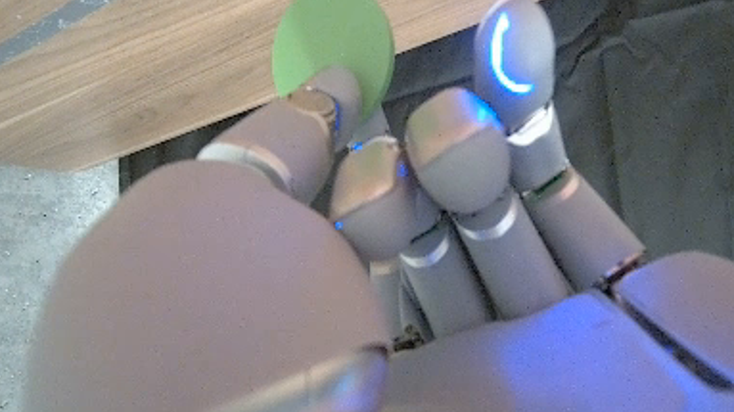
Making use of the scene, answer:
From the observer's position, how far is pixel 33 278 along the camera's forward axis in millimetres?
713

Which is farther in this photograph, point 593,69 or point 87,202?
point 87,202

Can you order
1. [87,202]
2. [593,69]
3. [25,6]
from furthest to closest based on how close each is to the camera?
[87,202], [593,69], [25,6]

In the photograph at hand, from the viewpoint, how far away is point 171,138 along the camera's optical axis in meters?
0.705

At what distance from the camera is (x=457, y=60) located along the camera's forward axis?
20.62 inches

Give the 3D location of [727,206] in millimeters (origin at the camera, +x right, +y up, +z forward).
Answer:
(379, 0, 407)

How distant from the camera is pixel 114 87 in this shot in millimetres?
530

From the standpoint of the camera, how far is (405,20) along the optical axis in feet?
1.568

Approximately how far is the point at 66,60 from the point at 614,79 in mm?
573

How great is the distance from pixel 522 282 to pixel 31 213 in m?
0.846

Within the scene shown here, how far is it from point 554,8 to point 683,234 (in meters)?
0.273

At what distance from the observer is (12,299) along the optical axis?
0.684m

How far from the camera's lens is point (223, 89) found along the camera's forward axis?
570 mm

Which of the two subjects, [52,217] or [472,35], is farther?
[52,217]

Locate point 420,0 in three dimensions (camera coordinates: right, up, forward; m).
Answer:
(0.059, 0.196, 0.451)

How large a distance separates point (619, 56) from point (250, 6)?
389mm

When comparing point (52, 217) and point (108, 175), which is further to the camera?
point (108, 175)

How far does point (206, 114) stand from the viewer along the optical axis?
63.5cm

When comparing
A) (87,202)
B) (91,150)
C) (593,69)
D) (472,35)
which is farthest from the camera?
(87,202)

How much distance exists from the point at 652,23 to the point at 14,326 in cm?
92.0

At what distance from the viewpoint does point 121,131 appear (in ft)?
2.139

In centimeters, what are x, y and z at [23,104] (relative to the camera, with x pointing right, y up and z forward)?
(-38.8, 10.6, 54.3)

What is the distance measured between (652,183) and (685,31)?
0.150m
